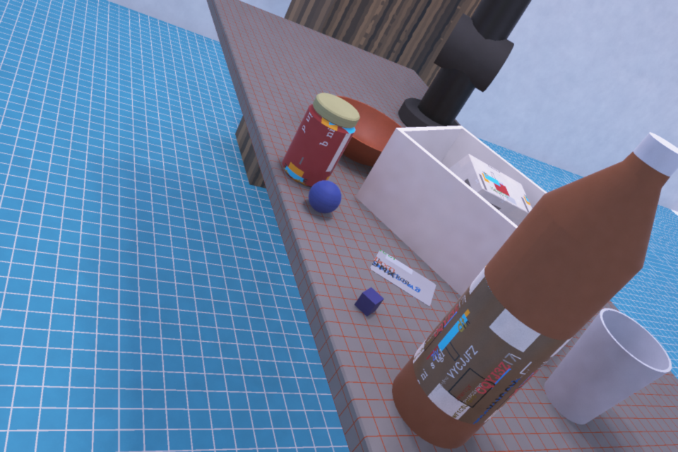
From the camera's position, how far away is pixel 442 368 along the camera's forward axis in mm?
473

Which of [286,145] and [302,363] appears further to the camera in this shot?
[302,363]

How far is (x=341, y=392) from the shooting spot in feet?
1.691

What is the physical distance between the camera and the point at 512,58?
11.645 feet

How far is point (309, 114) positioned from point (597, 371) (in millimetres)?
451

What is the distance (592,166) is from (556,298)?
4.398m

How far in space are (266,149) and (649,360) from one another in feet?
1.797

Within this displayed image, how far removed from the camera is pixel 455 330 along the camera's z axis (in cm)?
46.7

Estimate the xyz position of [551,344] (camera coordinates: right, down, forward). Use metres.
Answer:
(0.166, 0.092, 0.430)

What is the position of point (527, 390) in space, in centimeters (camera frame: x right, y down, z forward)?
(21.5, 18.7, 63.1)

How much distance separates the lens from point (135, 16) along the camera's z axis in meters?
2.754

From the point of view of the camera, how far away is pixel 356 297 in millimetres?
618

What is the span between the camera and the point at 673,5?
3590mm

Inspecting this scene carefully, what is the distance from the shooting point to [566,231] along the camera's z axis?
0.392 metres

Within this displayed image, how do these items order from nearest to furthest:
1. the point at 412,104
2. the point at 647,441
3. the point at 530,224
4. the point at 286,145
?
1. the point at 530,224
2. the point at 647,441
3. the point at 286,145
4. the point at 412,104

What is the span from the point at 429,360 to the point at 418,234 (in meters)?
0.286

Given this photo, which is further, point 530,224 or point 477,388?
point 477,388
